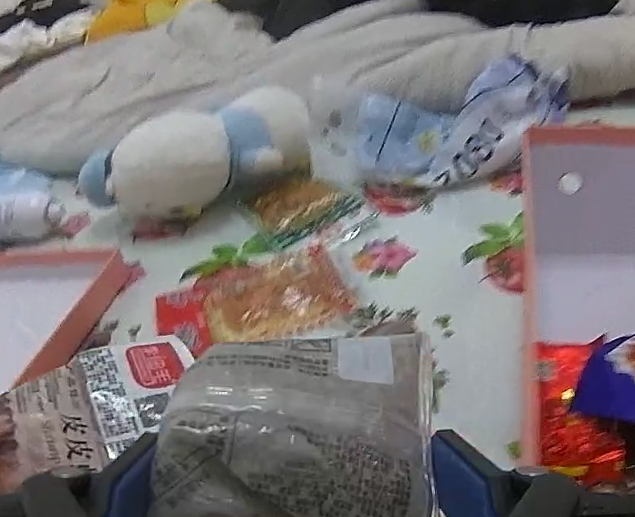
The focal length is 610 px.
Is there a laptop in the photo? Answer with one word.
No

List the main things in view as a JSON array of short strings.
["stuffed toy", "rumpled grey bedding", "snack packets", "grey printed packet", "pink-edged boxes", "floral-patterned cloth", "gripper"]

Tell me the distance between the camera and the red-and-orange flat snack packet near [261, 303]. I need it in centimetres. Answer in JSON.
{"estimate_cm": 51.0}

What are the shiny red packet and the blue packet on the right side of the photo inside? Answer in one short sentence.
They are inside a box with pink edges.

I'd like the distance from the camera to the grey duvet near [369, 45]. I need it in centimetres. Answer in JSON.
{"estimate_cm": 77.9}

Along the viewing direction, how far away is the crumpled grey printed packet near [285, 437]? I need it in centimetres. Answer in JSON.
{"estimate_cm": 12.0}

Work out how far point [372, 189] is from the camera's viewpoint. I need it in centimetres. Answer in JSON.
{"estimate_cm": 63.1}

